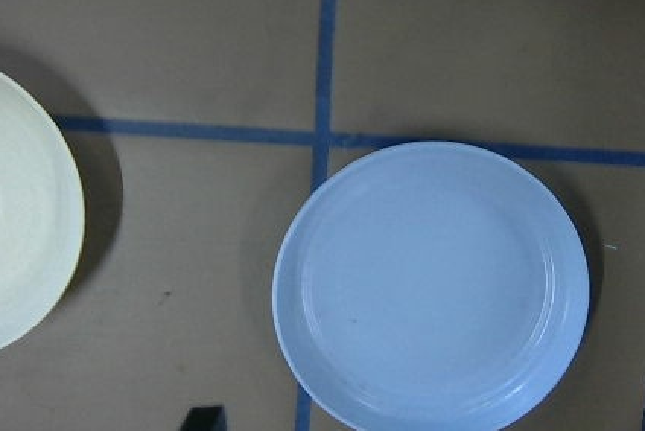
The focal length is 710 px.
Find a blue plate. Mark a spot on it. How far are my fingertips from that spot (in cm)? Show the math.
Where the fingertips would meet: at (438, 419), depth ~ 16.0 cm
Blue plate: at (432, 287), depth ~ 46.9 cm
Ahead = object depth - fingertip depth = 46.9 - 16.0 = 30.9 cm
Right of the fingertips ~ 1.9 cm
Down from the fingertips ~ 2.4 cm
Distance = sqrt(ahead**2 + right**2 + down**2) = sqrt(30.9**2 + 1.9**2 + 2.4**2) = 31.1 cm
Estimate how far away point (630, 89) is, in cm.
45.4
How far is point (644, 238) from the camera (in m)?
0.469
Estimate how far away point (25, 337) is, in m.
0.471
